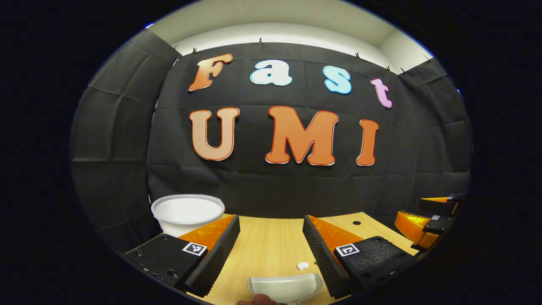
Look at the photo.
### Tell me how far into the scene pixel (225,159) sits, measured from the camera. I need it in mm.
The depth is 667 millimeters.

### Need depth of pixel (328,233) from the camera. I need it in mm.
I'd estimate 90 millimeters.

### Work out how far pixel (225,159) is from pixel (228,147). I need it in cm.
I get 7.6 centimeters.

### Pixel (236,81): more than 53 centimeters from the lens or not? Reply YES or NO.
YES

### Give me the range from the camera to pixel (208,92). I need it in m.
Somewhere near 0.672 meters.

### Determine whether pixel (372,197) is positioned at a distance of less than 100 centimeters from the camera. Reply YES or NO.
YES

